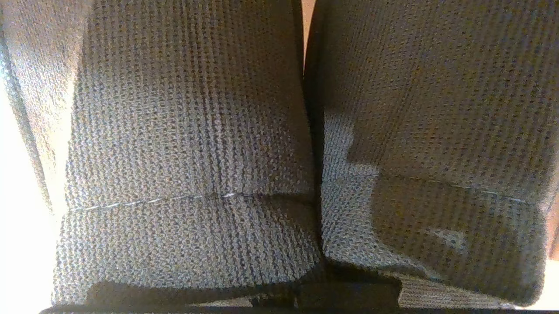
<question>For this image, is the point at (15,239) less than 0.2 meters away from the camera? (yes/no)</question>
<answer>no</answer>
